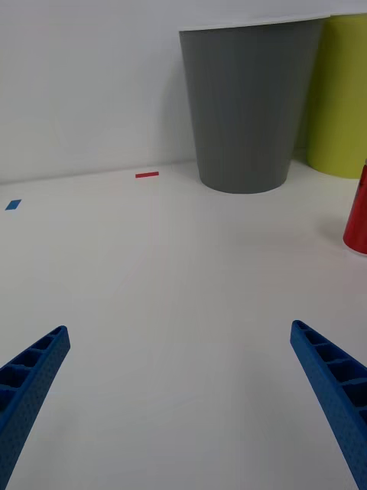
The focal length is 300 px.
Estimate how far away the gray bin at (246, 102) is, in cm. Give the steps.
Physical size ≈ 22.6 cm
Edges: (251, 25), (266, 190)
Size in the image = √((266 - 251)² + (190 - 25)²) = 166 px
Distance from the camera = focal length · physical size / size in the image = 300 · 22.6 / 166 = 40.8 cm
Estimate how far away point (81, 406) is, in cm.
22.6
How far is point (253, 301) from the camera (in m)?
0.301
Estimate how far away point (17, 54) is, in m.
0.477
